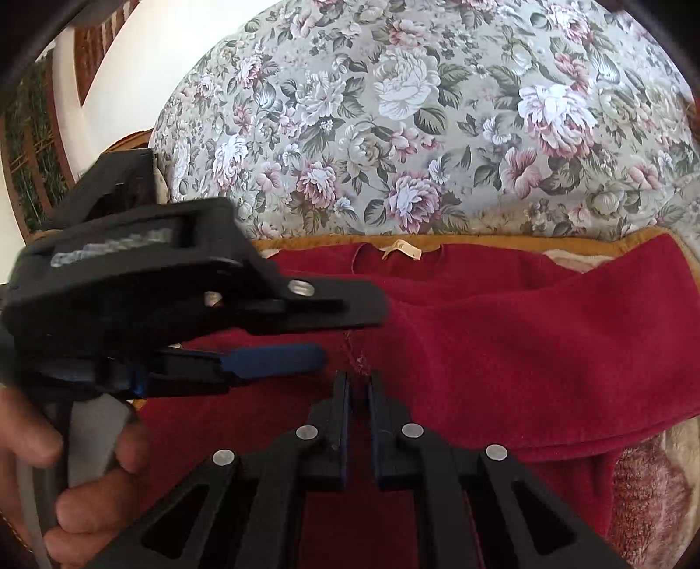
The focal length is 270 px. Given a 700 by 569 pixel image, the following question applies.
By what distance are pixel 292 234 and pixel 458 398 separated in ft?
1.361

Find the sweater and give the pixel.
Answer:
(502, 350)

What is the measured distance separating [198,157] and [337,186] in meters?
0.420

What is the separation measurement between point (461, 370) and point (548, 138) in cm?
33.2

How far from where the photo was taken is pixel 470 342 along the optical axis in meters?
0.134

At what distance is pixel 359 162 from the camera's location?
0.353 m

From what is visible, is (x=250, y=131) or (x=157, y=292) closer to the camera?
(x=157, y=292)

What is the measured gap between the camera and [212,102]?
424 millimetres

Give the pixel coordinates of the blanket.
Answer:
(647, 494)

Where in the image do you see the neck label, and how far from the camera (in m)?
[403,250], 0.286 m

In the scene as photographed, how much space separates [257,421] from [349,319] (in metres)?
0.110

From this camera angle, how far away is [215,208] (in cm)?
4.8

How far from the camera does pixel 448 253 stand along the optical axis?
26.2cm

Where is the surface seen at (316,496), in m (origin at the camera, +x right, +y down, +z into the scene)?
(-0.017, 0.088, 0.106)

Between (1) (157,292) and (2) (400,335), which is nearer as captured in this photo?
(1) (157,292)

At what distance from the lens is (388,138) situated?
324mm

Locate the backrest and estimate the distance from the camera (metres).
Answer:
(416,114), 0.297 metres

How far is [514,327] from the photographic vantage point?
0.127 metres

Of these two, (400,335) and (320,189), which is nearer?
(400,335)

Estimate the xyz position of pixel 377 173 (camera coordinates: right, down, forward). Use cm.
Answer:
(3.6, -19.4, 34.8)

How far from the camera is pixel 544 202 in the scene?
0.850 ft
